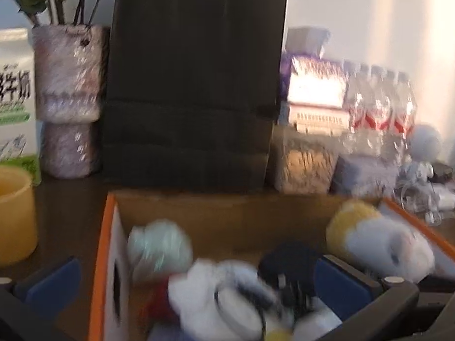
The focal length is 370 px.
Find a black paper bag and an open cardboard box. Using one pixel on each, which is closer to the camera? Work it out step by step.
Black paper bag: pixel (196, 81), depth ≈ 53.1 cm
Open cardboard box: pixel (226, 214), depth ≈ 39.0 cm
Depths: 39.0 < 53.1
Closer to the camera: open cardboard box
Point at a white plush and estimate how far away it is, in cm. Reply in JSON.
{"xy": [211, 309], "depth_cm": 24.9}
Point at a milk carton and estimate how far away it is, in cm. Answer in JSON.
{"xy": [12, 101], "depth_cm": 46.8}
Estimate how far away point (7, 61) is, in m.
0.45
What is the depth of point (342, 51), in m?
0.64
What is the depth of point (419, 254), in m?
0.27
